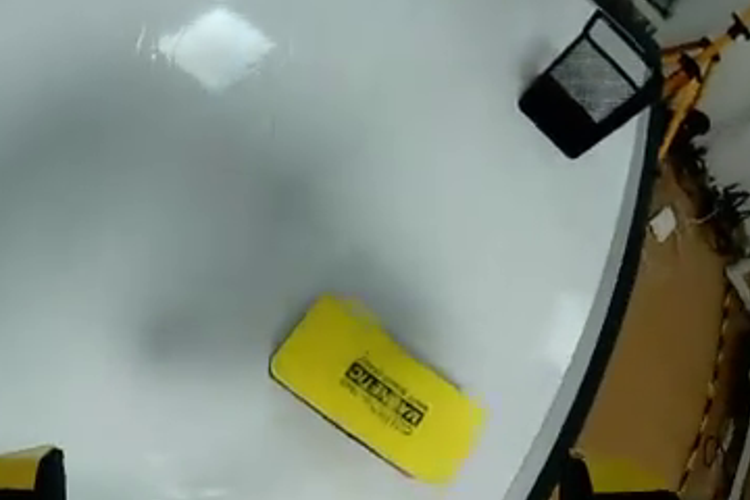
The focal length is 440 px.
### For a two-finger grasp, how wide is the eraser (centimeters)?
5.0

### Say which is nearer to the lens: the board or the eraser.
eraser

